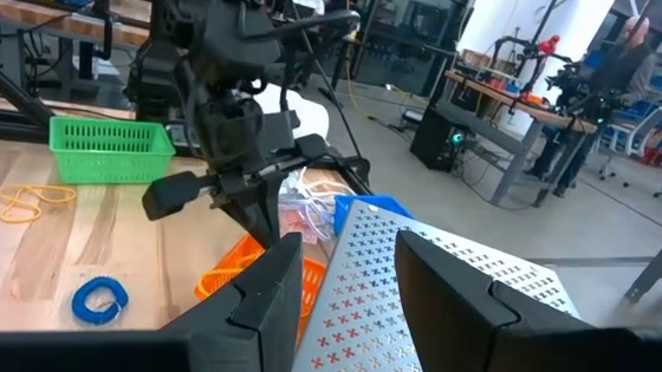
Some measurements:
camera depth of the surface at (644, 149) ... 214 inches
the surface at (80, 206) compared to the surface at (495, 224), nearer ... the surface at (80, 206)
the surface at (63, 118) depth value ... 22 inches
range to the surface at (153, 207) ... 13 inches
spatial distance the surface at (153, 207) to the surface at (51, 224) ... 8 inches
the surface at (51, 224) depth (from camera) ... 17 inches
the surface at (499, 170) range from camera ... 142 inches
